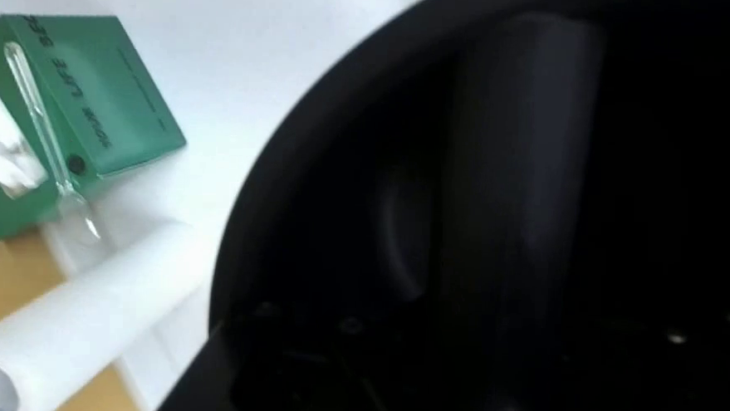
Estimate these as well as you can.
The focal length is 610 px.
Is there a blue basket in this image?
No.

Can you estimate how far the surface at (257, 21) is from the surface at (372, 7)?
9 centimetres.

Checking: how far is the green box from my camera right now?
44 centimetres.

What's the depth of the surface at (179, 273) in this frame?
50 centimetres.

